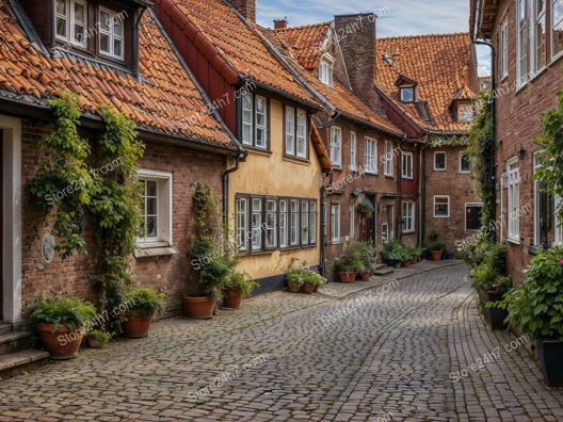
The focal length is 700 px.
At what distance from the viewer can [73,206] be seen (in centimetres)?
993

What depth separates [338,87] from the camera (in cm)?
2974

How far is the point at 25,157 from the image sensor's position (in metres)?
9.66

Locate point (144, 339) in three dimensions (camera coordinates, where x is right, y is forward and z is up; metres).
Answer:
(-2.22, 11.44, -2.09)

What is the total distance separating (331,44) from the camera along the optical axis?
92.9ft

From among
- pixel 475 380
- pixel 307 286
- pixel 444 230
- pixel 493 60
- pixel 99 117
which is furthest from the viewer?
pixel 444 230

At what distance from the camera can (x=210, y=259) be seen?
1453cm

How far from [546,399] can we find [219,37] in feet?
43.8

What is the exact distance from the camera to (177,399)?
25.3 feet

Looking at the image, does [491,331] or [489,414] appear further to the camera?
[491,331]

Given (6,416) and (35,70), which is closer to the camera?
(6,416)

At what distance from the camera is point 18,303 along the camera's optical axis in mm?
9494

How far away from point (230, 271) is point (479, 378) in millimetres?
7251

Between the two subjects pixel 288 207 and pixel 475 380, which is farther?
pixel 288 207

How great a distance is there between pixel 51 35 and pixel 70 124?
7.04 ft

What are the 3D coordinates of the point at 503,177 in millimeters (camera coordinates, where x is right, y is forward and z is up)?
(4753, 14996, 718)

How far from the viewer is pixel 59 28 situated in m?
11.5

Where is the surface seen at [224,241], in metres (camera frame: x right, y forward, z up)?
(-1.25, 15.49, -0.67)

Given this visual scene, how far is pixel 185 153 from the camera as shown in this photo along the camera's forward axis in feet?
46.8

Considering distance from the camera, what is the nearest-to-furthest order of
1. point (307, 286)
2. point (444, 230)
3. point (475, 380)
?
1. point (475, 380)
2. point (307, 286)
3. point (444, 230)

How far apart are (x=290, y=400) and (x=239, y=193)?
963 centimetres

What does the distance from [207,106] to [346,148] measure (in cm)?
1071

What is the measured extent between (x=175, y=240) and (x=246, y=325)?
2307 mm
